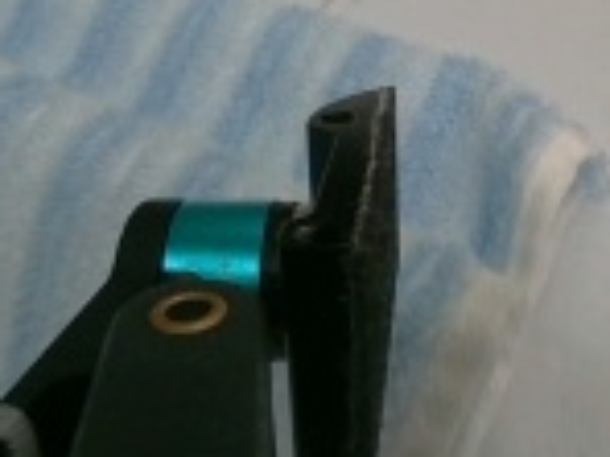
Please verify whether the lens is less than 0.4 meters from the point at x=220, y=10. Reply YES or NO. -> YES
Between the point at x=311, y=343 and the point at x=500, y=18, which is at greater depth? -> the point at x=500, y=18
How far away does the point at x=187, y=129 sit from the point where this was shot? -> 0.187 meters
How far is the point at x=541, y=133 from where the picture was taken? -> 0.168 meters
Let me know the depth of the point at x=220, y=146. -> 0.184 meters
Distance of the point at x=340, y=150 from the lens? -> 0.091 meters
